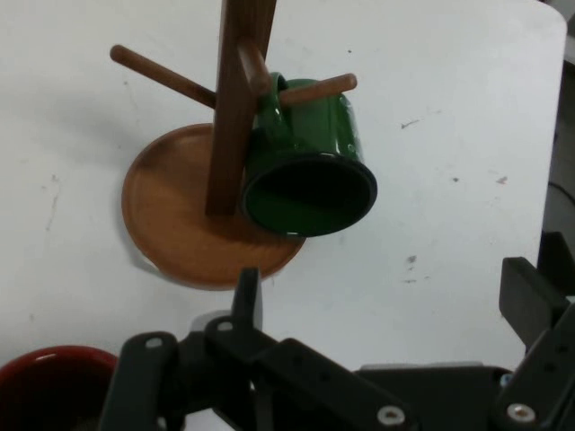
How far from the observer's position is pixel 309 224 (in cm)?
38.9

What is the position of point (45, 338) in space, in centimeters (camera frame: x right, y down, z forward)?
(-16.5, 8.4, 37.3)

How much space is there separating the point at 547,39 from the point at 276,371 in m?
0.654

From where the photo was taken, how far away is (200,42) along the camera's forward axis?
1.730 ft

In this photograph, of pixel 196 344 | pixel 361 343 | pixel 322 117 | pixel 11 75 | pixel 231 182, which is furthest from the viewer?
pixel 11 75

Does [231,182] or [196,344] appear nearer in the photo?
[196,344]

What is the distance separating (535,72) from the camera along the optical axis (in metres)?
0.609

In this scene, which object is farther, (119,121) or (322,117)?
(119,121)

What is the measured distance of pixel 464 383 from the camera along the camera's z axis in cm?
11.0

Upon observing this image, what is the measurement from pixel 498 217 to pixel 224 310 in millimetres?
269

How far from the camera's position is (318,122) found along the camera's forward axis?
1.097 ft

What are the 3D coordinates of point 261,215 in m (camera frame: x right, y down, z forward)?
(-0.018, 0.001, 0.376)

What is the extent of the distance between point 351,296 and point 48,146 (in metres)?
0.272

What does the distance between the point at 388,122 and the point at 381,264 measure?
6.05 inches

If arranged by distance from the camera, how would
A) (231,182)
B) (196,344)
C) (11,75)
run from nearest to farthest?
(196,344) < (231,182) < (11,75)

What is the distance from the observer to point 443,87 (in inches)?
22.39

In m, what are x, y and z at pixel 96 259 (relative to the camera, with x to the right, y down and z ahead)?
(-0.142, 0.034, 0.404)

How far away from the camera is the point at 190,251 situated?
402 millimetres

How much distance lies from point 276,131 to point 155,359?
21.3cm

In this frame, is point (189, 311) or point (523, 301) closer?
point (523, 301)

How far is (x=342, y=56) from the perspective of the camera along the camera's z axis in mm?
560

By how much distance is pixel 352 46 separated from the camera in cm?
57.0

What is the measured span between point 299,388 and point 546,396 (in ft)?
0.146
